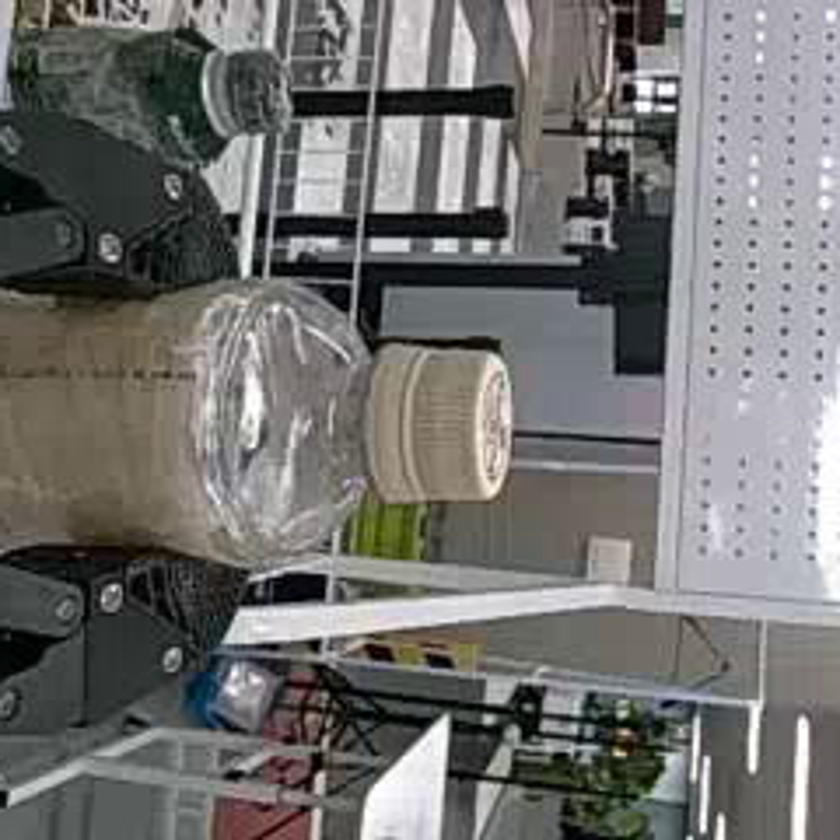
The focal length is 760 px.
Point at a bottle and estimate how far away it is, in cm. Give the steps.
Location: (173, 96)
Edges: (15, 98), (288, 98)
Size in pixels = 288 − 15 = 273 px
Actual size ≈ 14.6 cm
Distance = focal length × actual size ÷ size in pixels = 760 × 14.6 ÷ 273 = 40.6 cm
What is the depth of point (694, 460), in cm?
54.5
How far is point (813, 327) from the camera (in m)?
0.54
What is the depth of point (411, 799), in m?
1.55
